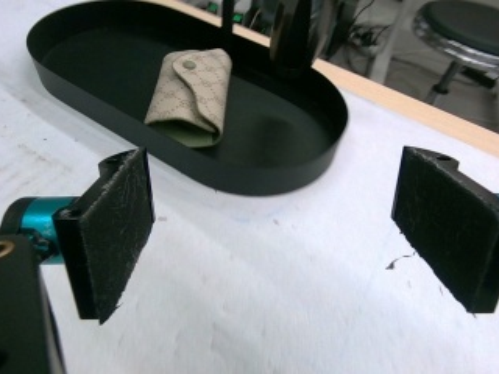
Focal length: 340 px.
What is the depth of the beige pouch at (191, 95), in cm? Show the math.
Real size ~ 5.5 cm
Edge pixels: (155, 91), (225, 100)
Apparent size = sqrt((225 - 155)**2 + (100 - 91)**2) = 71 px
Depth = focal length * real size / apparent size = 340 * 5.5 / 71 = 26.3 cm
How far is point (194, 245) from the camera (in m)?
0.210
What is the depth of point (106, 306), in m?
0.080
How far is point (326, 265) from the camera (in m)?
0.211
